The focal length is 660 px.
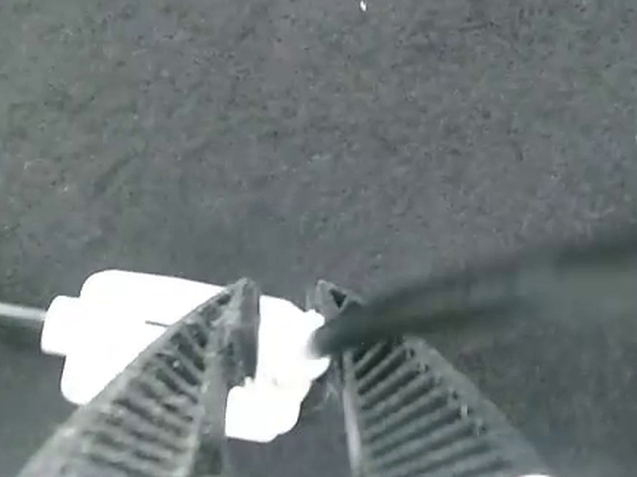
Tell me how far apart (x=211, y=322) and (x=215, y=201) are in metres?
0.06

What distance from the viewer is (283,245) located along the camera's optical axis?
0.557 ft

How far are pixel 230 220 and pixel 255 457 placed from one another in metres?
0.06

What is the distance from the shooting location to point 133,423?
93 millimetres

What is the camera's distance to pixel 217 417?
0.10 meters

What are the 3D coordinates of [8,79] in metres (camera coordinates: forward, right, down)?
(0.171, -0.078, -0.040)

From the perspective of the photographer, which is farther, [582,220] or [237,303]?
[582,220]

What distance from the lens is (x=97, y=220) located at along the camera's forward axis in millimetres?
170

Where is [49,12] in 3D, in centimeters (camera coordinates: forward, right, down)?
(17.1, -6.8, -5.8)

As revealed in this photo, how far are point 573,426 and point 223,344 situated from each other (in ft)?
0.34

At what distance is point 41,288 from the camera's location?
0.17m

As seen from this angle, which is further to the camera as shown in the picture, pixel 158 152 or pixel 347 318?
pixel 158 152

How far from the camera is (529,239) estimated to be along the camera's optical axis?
0.556 feet

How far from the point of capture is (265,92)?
6.73 inches

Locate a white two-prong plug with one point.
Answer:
(133, 327)

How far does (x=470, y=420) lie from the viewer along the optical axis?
0.09 m

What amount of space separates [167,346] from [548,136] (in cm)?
11.3

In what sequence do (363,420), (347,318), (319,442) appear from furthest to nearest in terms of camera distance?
(319,442)
(347,318)
(363,420)
